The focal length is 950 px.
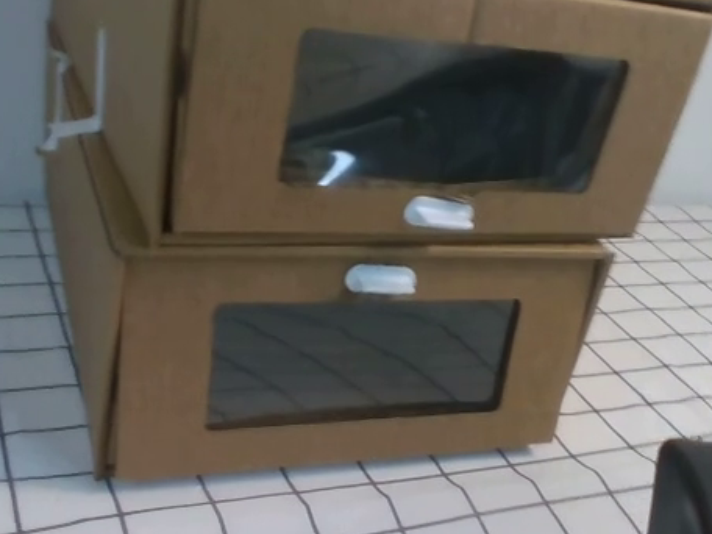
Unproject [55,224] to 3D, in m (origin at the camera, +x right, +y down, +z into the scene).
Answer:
(-0.219, -0.031, 0.704)

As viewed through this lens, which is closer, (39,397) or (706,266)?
(39,397)

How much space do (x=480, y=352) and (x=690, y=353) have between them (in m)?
0.274

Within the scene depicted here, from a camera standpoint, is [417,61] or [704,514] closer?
[704,514]

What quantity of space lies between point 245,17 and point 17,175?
425 millimetres

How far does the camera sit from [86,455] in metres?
0.525

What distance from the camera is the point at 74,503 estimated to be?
1.613 feet

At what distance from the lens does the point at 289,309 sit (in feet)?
1.612

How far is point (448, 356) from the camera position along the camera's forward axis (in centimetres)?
54.6

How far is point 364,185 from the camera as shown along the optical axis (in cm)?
47.0

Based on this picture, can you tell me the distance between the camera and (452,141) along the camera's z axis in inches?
18.81

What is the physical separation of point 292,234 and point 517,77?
0.135m

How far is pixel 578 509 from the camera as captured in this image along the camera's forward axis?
1.817 feet

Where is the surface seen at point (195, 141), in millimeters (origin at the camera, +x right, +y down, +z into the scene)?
(-70, -55, 423)

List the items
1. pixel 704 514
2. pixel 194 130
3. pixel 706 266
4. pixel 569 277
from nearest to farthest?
pixel 704 514
pixel 194 130
pixel 569 277
pixel 706 266

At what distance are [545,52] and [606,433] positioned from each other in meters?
0.279

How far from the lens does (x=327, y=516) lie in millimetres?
513

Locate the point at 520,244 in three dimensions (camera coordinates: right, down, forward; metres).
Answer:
(0.092, -0.013, 0.528)

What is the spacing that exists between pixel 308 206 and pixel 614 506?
0.877ft

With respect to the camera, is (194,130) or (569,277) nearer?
(194,130)

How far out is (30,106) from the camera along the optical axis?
2.427 ft

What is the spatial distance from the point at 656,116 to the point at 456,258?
132 mm

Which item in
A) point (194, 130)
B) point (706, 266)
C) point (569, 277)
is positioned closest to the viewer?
point (194, 130)
